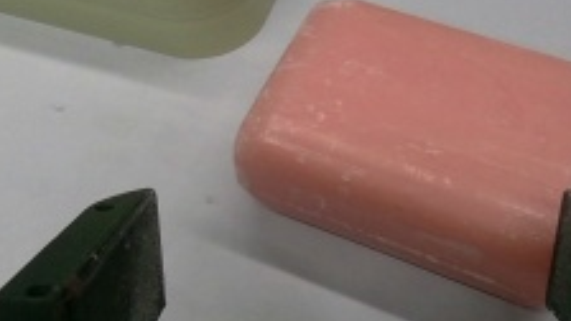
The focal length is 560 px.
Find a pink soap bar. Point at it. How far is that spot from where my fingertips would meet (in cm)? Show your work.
Where the fingertips would meet: pixel (353, 235), depth ~ 11.2 cm
Pink soap bar: pixel (424, 131), depth ~ 11.9 cm
Ahead = object depth - fingertip depth = 11.9 - 11.2 = 0.7 cm
Right of the fingertips ~ 1.6 cm
Down from the fingertips ~ -2.2 cm
Straight-line distance = sqrt(ahead**2 + right**2 + down**2) = sqrt(0.7**2 + 1.6**2 + (-2.2)**2) = 2.8 cm
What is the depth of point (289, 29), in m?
0.169
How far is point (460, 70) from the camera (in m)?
0.127
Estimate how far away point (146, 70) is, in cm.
16.1
